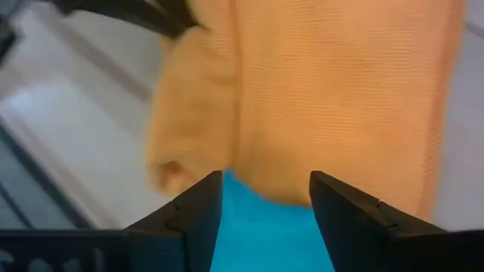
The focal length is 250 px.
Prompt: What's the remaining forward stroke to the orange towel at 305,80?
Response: About 62 millimeters, forward only.

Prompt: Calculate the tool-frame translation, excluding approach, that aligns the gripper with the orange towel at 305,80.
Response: Shift 30 millimeters to the right and 35 millimeters up.

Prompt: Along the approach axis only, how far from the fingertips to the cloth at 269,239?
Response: About 32 millimeters, forward only.

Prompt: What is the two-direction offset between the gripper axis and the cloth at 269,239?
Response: In the gripper's own frame, pointing the fingers straight at the cloth at 269,239 calls for a shift of 8 millimeters to the right and 64 millimeters down.

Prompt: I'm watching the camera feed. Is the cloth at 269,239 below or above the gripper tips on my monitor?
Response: In the 2D image, the cloth at 269,239 is below the gripper tips.

